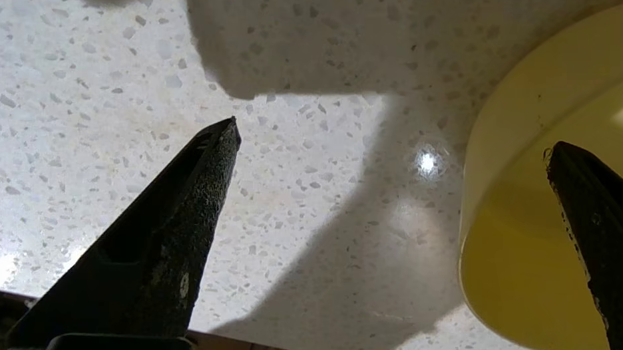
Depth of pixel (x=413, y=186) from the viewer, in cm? ~16.7 centimetres
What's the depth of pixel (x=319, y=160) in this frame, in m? ~0.163 metres
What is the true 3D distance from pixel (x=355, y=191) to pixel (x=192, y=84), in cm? ~7.2 centimetres
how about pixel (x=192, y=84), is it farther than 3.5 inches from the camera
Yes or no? Yes
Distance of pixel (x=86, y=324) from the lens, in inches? ~2.7 inches
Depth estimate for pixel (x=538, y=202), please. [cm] ~16.1 centimetres
